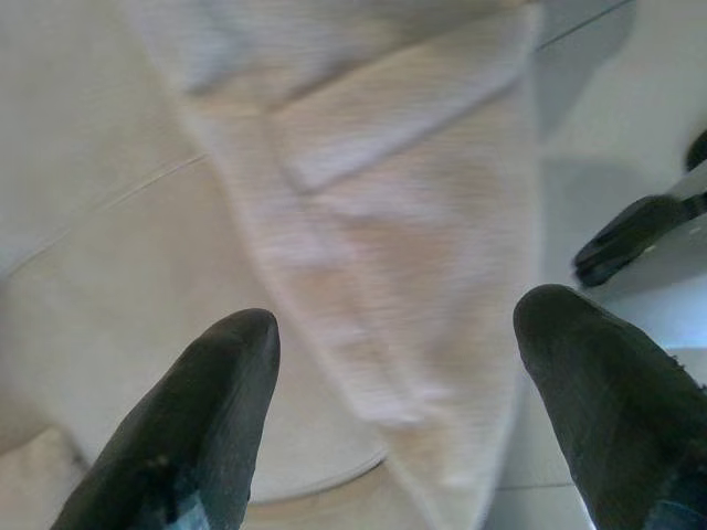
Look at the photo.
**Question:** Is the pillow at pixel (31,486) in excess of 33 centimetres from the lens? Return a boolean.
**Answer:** True

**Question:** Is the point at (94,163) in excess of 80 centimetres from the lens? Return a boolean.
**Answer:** False

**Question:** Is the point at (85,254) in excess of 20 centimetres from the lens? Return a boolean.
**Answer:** True

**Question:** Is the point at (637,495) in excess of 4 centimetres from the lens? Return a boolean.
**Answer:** True

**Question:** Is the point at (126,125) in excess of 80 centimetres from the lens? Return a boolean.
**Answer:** False

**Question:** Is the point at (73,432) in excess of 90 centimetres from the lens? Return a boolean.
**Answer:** False

